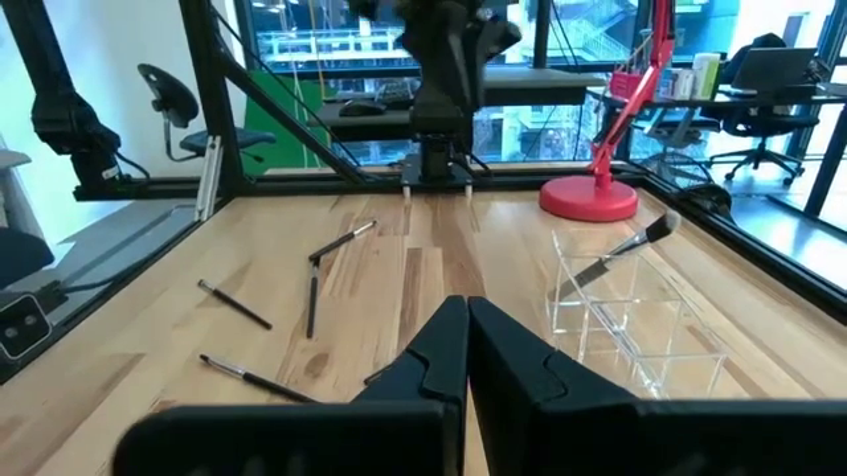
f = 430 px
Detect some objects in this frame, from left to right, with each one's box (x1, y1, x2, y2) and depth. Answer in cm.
black office chair: [0, 227, 54, 290], 122.2 cm
black office chair: [138, 63, 275, 163], 195.7 cm
red desk lamp: [540, 0, 675, 222], 64.4 cm
clear acrylic organizer: [544, 230, 725, 398], 39.6 cm
black makeup brush: [548, 210, 682, 300], 32.8 cm
black office chair: [709, 107, 819, 186], 298.0 cm
computer monitor: [732, 48, 817, 93], 223.0 cm

